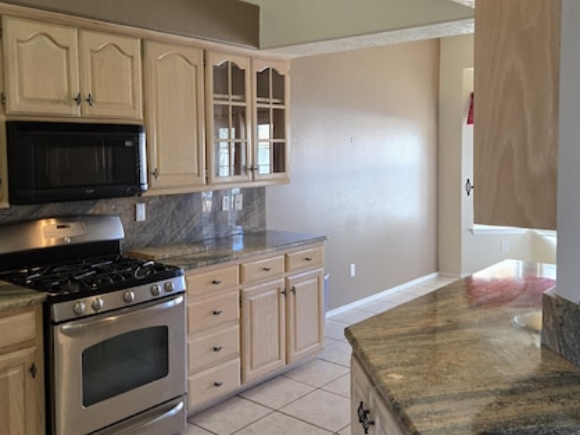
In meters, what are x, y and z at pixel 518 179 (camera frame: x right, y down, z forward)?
(0.68, -0.11, 1.68)

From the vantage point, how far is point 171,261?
3.08 m

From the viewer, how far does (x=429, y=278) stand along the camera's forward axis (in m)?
6.44

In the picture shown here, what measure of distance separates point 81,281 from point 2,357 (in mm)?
461

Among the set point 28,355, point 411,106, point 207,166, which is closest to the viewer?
point 28,355

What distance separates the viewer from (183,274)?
295 cm

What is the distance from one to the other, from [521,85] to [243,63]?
226 centimetres

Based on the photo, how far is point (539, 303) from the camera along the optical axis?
2237 mm

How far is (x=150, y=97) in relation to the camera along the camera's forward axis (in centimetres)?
305

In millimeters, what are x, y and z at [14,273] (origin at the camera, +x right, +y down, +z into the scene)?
(-1368, 274, 2713)

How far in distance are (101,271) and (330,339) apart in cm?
224

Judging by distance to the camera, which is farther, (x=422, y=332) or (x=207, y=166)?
(x=207, y=166)

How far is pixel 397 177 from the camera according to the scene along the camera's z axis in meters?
5.78

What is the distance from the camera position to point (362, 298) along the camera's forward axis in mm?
5381

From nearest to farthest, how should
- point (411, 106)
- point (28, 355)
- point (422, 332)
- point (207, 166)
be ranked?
point (422, 332), point (28, 355), point (207, 166), point (411, 106)

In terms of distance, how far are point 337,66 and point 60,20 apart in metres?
2.73

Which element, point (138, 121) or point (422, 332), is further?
point (138, 121)

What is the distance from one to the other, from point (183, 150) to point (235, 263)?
74cm

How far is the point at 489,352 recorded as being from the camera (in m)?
1.71

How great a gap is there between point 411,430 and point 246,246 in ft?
7.71

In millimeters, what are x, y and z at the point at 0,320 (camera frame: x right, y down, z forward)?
(-1202, 424, 2280)

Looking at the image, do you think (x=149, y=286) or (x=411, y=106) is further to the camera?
(x=411, y=106)

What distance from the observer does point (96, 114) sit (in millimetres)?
2791
